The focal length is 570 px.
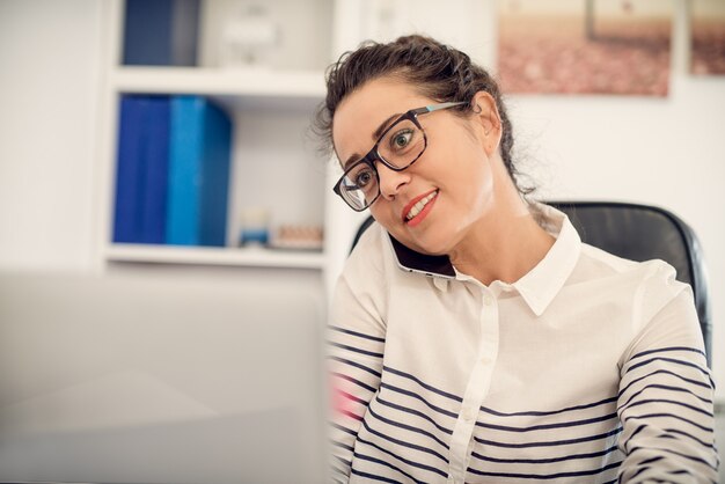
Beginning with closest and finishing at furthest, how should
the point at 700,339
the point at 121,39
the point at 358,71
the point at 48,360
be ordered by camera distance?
1. the point at 48,360
2. the point at 700,339
3. the point at 358,71
4. the point at 121,39

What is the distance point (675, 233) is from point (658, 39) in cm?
100

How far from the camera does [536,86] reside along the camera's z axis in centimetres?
176

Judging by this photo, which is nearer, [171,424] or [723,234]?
[171,424]

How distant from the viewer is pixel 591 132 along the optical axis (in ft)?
5.82

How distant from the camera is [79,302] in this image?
17.1 inches

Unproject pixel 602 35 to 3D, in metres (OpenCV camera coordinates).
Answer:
(0.74, -0.63, 1.75)

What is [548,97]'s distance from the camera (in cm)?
177

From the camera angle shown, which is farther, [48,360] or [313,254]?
[313,254]

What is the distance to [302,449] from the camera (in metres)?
0.44

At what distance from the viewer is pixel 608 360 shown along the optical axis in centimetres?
82

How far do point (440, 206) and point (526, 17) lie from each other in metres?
1.16

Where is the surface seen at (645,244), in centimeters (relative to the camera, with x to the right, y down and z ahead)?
(51, 1, 104)

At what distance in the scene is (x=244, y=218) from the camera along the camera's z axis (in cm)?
176

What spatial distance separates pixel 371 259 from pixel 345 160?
0.20 metres

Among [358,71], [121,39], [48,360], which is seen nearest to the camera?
[48,360]

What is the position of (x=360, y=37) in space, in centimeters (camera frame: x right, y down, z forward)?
(-1, -62, 173)

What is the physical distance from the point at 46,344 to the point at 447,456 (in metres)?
0.60

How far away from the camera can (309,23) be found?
1872 millimetres

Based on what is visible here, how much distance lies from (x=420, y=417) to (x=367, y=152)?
1.39 ft

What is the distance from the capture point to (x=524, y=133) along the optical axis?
1533 millimetres

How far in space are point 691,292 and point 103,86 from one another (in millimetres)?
1581

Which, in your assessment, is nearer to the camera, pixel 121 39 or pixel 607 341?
pixel 607 341
